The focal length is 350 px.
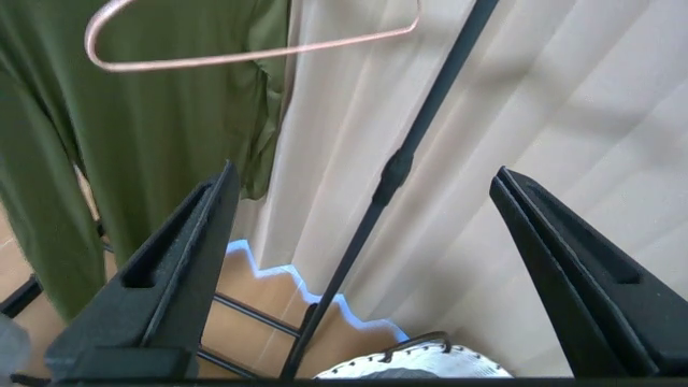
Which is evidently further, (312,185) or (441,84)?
(312,185)

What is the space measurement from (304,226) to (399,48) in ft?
1.852

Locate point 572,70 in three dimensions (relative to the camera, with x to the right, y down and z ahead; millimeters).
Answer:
(333, -181, 503)

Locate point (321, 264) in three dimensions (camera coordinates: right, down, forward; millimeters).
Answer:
(-63, 213, 1056)

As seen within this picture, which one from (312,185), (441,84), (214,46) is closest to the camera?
(441,84)

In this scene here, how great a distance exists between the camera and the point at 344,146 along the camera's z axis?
2.405 feet

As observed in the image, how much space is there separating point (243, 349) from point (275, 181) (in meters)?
0.501

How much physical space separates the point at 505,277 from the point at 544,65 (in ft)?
1.808

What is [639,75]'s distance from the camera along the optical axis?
484 millimetres

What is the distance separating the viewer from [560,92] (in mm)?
530

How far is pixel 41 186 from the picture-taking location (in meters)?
0.452

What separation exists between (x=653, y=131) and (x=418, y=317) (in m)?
0.816

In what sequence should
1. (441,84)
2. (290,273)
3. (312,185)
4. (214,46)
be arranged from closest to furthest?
(441,84), (214,46), (312,185), (290,273)

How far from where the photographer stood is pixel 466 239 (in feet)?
2.694

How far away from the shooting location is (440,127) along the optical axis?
24.99 inches

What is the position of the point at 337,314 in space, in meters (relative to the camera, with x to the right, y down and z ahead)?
(-0.019, 0.386, 1.125)

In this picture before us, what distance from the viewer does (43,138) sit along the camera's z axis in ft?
1.406

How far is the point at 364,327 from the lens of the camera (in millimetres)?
1127

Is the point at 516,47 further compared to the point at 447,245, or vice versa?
the point at 447,245

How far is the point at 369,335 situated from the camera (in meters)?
1.115

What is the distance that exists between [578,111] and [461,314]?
686 mm

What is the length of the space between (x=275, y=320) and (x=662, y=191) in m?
0.963

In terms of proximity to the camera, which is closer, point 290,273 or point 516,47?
point 516,47
